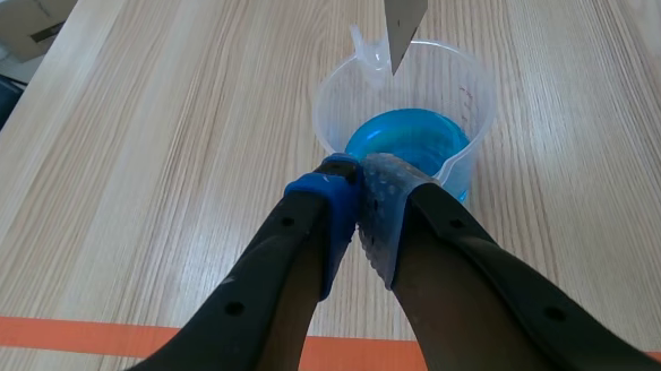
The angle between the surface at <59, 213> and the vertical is 90°.
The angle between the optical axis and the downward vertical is 34°.
